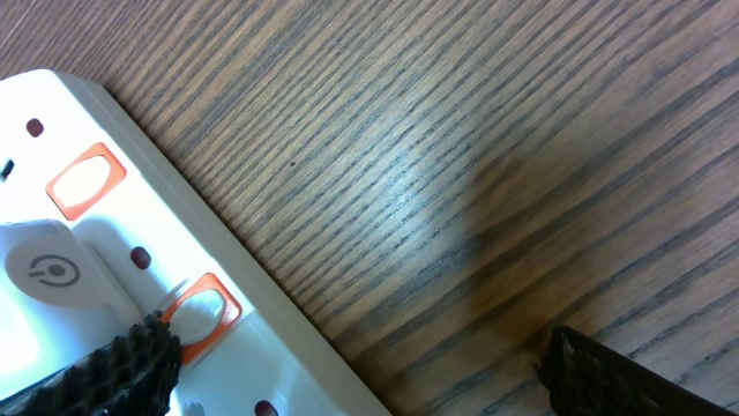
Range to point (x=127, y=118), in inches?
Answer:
The camera is 5.2 inches from point (x=127, y=118).
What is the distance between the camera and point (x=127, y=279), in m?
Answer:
Approximately 0.105 meters.
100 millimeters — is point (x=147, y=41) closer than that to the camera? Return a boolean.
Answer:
false
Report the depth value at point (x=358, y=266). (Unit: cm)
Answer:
It's 11.6 centimeters away.
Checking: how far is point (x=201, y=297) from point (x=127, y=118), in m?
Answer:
It's about 0.073 meters.
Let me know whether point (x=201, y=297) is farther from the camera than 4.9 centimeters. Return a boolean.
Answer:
true
